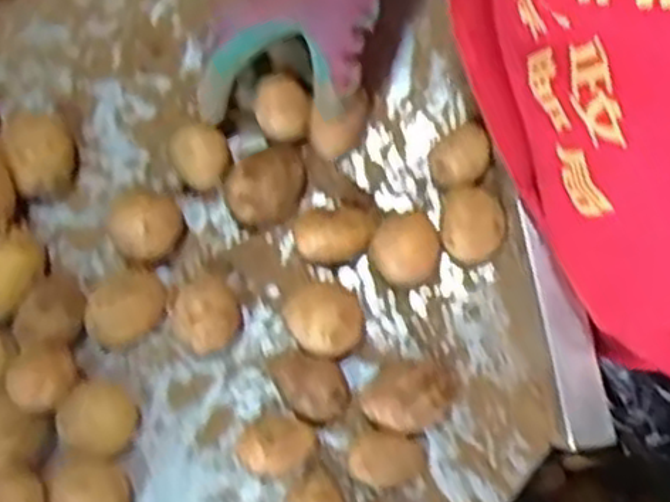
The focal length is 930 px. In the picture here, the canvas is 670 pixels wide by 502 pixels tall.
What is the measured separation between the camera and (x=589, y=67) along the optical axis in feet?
1.146

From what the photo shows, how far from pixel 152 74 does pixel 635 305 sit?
32.3 centimetres

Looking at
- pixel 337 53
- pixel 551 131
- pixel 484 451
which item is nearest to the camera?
pixel 551 131

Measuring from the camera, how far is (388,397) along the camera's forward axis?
0.512 meters

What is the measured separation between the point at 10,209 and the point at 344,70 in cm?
20.8

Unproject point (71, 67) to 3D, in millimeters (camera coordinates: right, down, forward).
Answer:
(-164, -115, 590)

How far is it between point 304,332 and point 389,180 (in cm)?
10.9

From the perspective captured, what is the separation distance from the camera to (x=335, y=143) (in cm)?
53.9

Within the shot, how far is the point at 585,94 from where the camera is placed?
354 mm

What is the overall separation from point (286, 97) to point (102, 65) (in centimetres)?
12.5

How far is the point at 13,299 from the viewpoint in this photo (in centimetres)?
53.7

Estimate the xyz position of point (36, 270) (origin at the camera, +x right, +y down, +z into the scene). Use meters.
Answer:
(-0.170, 0.011, 0.541)

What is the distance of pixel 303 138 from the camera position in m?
0.556

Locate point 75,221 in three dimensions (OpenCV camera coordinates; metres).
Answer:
(-0.156, -0.018, 0.573)

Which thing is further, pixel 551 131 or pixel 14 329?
pixel 14 329

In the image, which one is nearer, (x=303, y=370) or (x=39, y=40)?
(x=303, y=370)

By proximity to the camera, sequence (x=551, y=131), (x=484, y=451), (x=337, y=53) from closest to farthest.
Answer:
1. (x=551, y=131)
2. (x=337, y=53)
3. (x=484, y=451)

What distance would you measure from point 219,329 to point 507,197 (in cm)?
18.1

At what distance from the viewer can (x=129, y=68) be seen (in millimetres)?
583

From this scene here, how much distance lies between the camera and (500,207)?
20.94 inches

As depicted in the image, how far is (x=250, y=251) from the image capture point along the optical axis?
1.837ft

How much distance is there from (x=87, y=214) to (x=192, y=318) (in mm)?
103
